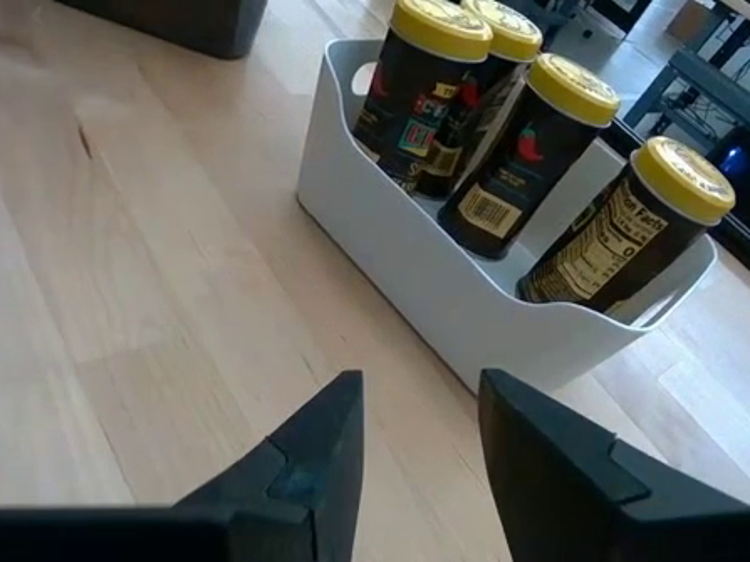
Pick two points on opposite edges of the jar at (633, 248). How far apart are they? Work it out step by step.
Real size ≈ 4.6 cm
Edge pixels: (590, 205), (658, 273)
Size in pixels = √((658 - 590)² + (273 - 205)²) = 96 px
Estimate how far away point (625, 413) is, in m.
0.296
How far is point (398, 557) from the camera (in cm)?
19.9
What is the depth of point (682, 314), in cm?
38.7
